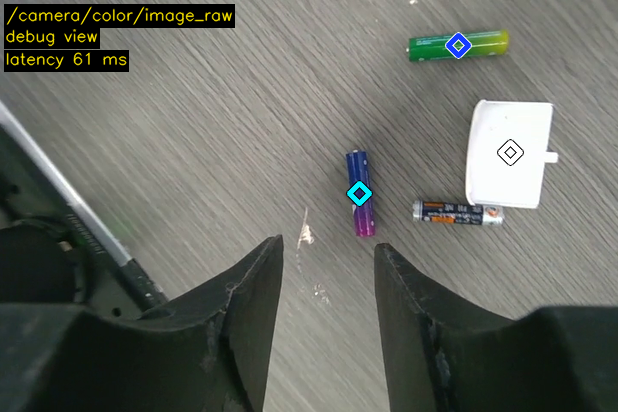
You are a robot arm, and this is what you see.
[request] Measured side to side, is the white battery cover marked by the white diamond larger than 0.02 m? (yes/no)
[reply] Yes.
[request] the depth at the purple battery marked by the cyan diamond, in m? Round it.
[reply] 0.19 m.
